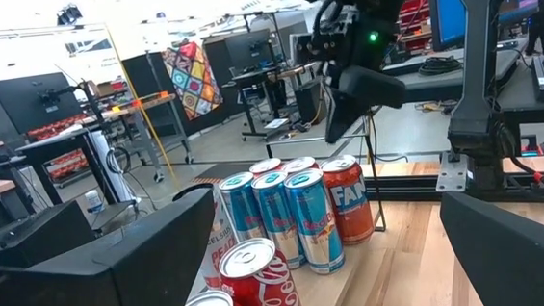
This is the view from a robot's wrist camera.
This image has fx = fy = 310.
Can you estimate how wide one of the cans actually is?
Answer: ~5.0 cm
Figure out the length of one of the cans.
Answer: ~14.0 cm
What is the distance between the camera and the cans?
Answer: ~39.9 cm
